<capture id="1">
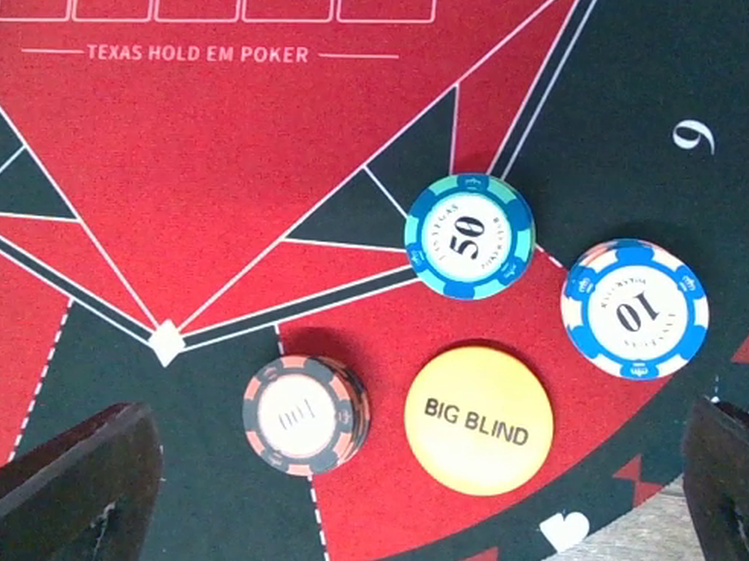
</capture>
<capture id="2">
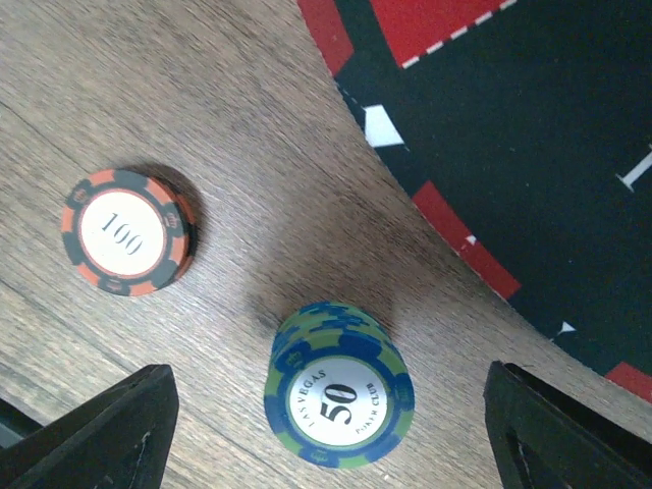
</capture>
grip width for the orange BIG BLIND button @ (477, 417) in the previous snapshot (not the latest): 0.05 m
